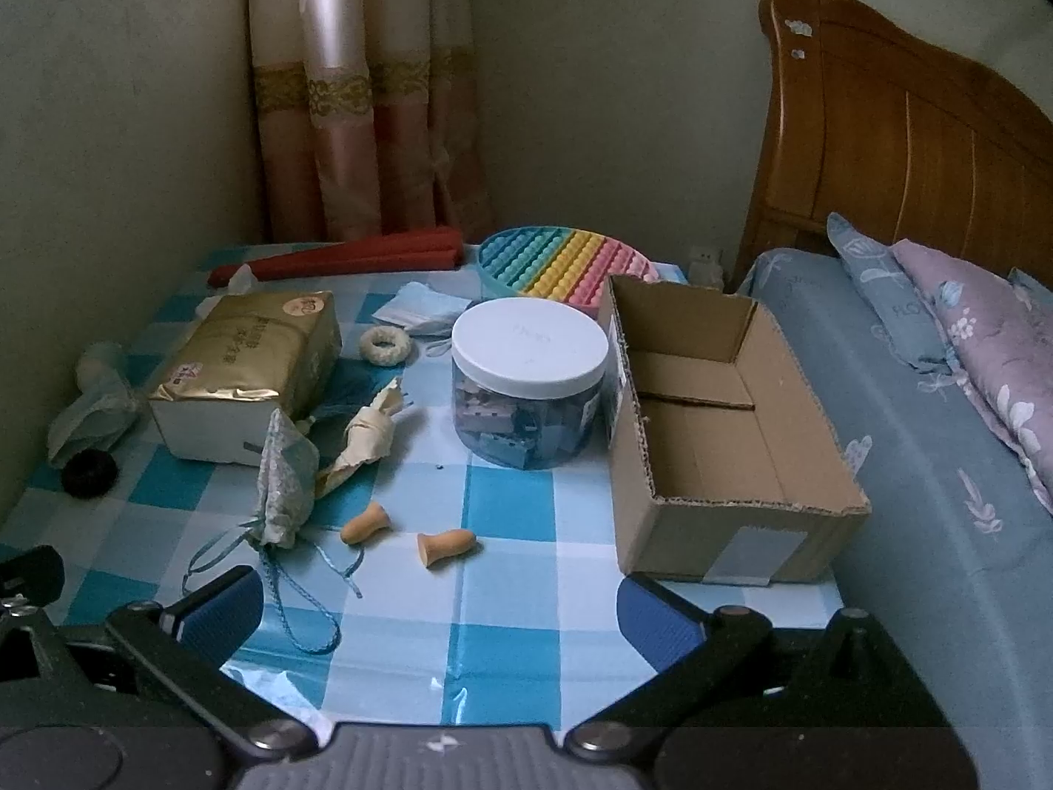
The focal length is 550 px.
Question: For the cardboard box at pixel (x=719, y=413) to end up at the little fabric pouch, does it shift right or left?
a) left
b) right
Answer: a

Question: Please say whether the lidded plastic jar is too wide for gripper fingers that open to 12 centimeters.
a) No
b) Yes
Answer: a

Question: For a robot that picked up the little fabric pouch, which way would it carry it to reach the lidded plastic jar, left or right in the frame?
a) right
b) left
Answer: a

